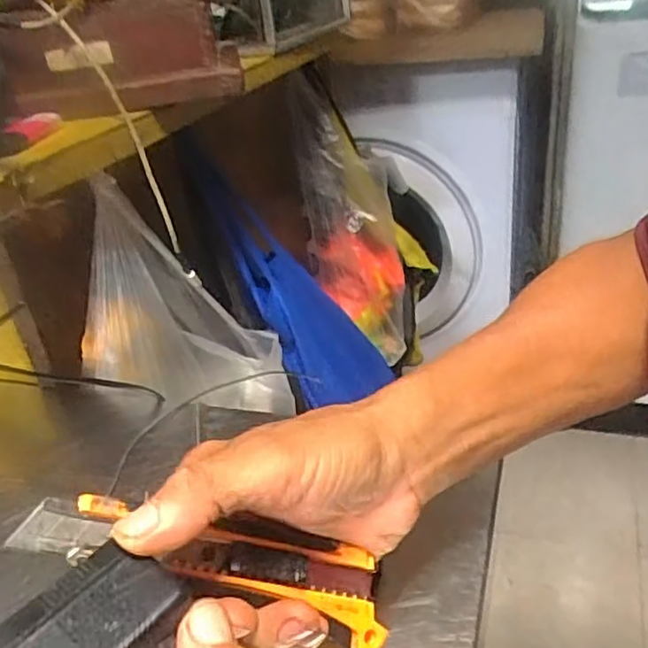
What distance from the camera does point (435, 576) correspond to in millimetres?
353

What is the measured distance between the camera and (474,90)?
125.3cm

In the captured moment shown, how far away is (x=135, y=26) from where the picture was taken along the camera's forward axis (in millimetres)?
499

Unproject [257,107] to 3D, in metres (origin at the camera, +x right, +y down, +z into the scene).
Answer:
(-0.084, -0.272, 0.839)

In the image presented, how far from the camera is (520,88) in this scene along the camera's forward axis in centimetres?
126.8

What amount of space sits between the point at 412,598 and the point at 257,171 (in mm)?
668

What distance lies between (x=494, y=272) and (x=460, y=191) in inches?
7.37

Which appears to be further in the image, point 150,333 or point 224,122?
point 224,122

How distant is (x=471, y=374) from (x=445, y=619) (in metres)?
0.124

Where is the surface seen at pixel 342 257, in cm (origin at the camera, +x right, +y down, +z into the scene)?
(2.8, -10.3, 103.2)

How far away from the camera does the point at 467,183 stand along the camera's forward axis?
1.382 m

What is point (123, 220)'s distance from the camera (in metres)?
0.561

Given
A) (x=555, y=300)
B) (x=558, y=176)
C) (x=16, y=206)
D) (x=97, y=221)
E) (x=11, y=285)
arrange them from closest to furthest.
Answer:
1. (x=555, y=300)
2. (x=16, y=206)
3. (x=11, y=285)
4. (x=97, y=221)
5. (x=558, y=176)

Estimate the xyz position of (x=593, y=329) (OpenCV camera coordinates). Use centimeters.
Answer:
(13.8, 0.3, 34.1)

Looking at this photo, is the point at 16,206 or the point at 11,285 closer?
the point at 16,206

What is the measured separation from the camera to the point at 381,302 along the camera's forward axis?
103.2 centimetres

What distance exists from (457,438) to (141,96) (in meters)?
0.362

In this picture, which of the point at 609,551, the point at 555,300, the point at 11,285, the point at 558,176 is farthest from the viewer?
the point at 558,176

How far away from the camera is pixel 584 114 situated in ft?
4.453

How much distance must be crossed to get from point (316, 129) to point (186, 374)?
50.2 centimetres

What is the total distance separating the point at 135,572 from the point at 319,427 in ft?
0.279

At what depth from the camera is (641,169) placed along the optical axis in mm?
1518

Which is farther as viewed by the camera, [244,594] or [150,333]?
[150,333]
